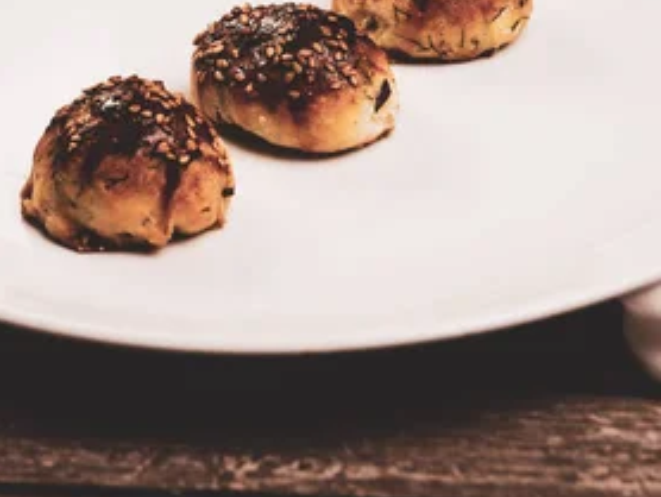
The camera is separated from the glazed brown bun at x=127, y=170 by 63 cm.
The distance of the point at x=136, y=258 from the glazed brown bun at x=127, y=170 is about 2 cm.
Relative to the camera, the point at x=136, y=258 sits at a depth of 63 cm.
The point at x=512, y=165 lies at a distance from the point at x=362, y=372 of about 9 cm.
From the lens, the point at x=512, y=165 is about 67 cm away.
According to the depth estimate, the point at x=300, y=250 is 64 cm from the camera.
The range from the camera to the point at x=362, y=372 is 61 cm.
